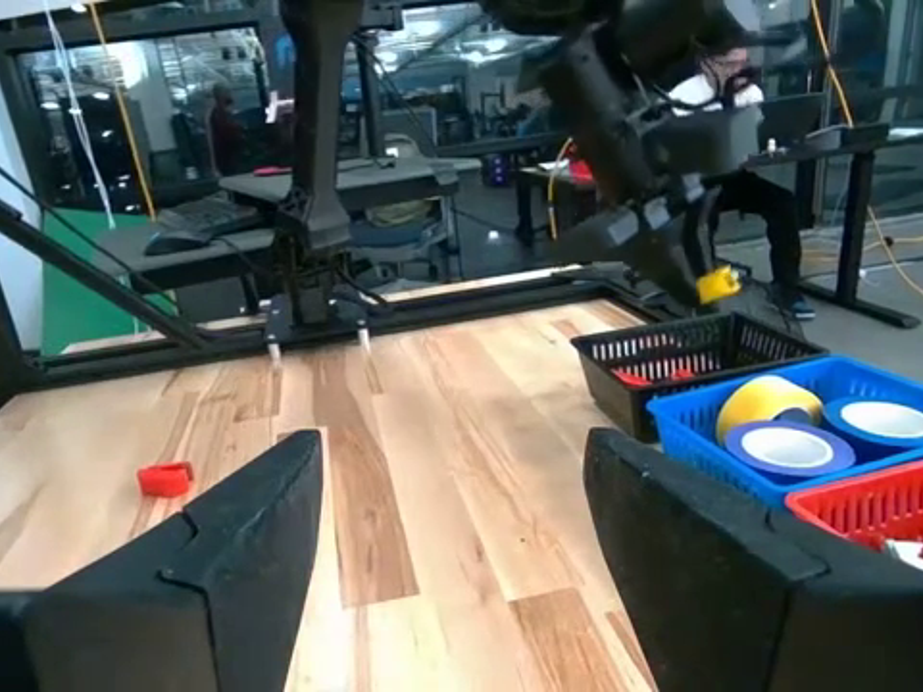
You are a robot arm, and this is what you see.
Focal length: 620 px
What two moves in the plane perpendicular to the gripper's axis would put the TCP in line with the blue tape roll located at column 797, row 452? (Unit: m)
0.203 meters right; 0.114 meters down
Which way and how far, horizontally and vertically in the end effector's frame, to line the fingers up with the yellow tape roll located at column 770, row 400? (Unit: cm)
21.4 centimeters right; 10.7 centimeters down
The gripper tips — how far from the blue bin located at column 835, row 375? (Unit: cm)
41.7 centimeters
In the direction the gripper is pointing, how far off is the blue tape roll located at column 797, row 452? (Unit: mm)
199 millimeters
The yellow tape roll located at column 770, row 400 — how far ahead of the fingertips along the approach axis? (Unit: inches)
9.8 inches
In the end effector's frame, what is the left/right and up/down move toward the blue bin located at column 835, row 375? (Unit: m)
0.281 meters right; 0.107 meters down
